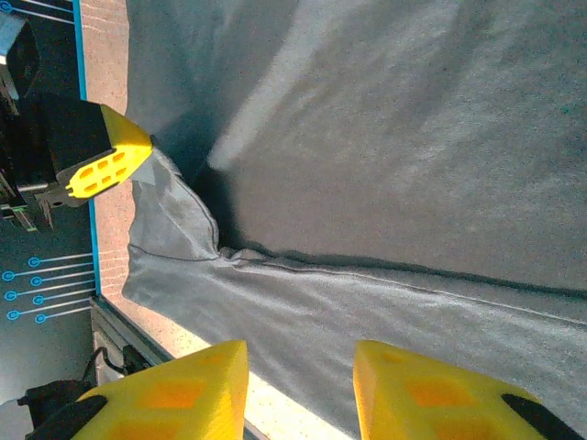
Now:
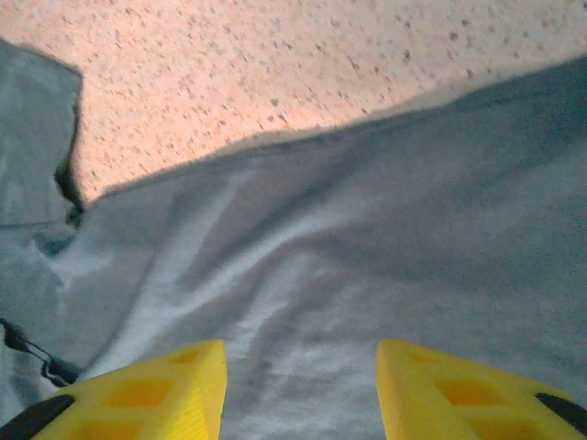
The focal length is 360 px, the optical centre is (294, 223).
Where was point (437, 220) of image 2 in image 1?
out of view
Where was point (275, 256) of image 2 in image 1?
out of view
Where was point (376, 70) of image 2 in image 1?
out of view
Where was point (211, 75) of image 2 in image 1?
out of view
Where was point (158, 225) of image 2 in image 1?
out of view
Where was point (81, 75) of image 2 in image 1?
out of view
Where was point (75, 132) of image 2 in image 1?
out of view
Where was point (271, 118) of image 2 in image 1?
out of view
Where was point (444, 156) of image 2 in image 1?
out of view
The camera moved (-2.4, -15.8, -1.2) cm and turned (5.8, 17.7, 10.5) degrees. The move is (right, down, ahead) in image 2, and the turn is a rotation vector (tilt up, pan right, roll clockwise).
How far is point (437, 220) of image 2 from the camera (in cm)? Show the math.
Match in image 1: out of view, so can't triangulate
Estimated depth ≈ 16.6 cm
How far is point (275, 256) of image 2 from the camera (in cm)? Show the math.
Match in image 1: out of view, so can't triangulate
Estimated depth ≈ 21.0 cm
